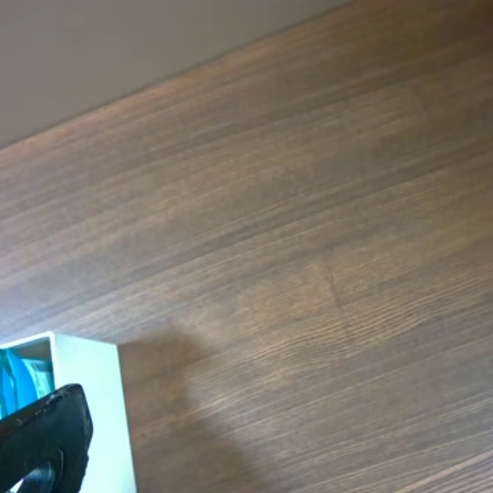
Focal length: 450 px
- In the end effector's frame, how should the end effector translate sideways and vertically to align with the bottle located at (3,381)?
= 22.0 cm to the left and 14.6 cm down
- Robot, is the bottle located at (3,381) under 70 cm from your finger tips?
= yes
